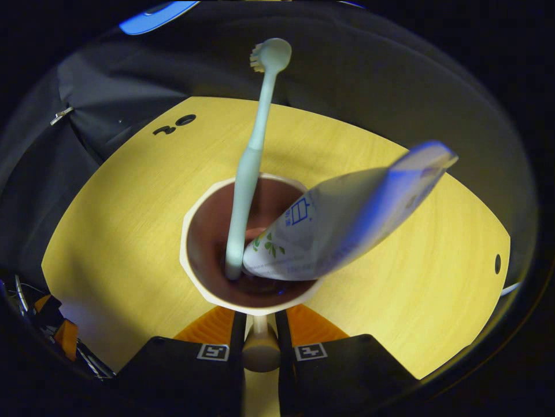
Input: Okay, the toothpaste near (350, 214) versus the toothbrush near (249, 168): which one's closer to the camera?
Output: the toothpaste
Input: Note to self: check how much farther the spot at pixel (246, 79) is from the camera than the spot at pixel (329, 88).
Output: about 2.3 inches
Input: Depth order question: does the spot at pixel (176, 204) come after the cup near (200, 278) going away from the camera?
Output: yes
